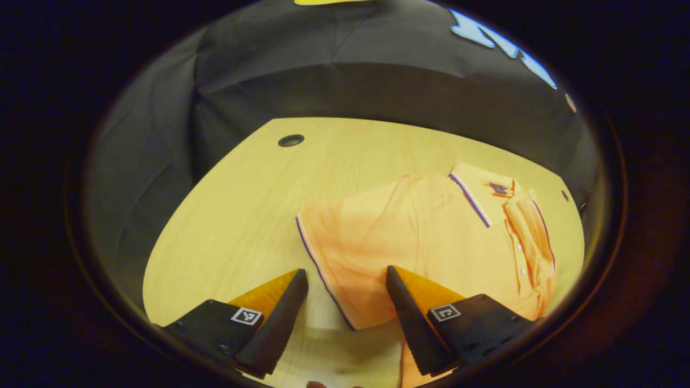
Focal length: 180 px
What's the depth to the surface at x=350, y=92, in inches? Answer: Approximately 14.6 in
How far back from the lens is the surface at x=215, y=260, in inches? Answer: Approximately 5.9 in
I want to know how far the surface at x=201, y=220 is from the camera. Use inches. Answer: Approximately 7.5 in
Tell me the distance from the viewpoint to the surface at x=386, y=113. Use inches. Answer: Approximately 15.4 in
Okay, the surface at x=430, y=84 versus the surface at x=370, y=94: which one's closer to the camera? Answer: The surface at x=430, y=84
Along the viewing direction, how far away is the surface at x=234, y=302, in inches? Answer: Approximately 2.8 in
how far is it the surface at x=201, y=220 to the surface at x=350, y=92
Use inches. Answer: Approximately 17.8 in
